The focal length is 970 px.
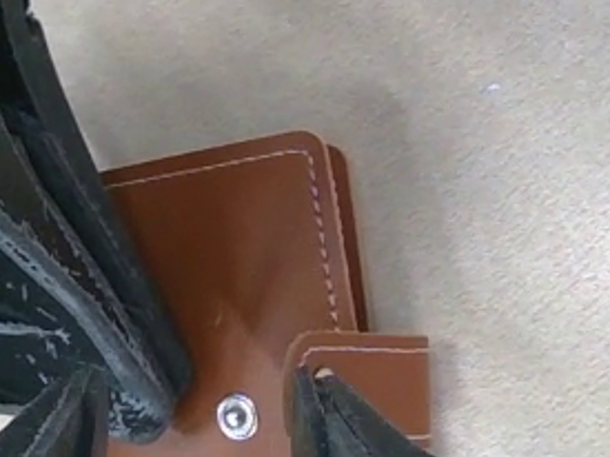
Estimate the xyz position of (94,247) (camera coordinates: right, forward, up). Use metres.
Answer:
(-0.036, 0.162, -0.003)

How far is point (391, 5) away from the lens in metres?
0.201

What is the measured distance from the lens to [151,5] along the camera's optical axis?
0.220 meters

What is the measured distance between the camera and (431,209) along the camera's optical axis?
20.1 centimetres

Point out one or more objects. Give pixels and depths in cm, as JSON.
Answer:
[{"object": "stud", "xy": [234, 411], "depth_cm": 18.6}]

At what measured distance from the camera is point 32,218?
13.9cm

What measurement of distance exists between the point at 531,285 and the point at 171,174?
7.4 centimetres

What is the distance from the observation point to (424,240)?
7.92 inches

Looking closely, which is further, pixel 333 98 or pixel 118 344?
pixel 333 98

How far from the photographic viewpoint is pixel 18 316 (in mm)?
155

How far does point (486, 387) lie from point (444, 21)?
74mm

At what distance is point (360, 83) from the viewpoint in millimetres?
204

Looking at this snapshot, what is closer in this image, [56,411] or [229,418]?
[56,411]

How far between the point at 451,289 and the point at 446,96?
39 mm

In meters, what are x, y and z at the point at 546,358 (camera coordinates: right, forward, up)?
(0.046, 0.194, -0.025)

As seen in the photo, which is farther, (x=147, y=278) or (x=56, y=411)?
(x=147, y=278)

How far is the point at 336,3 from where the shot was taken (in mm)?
205

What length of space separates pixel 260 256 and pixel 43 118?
5.4 cm
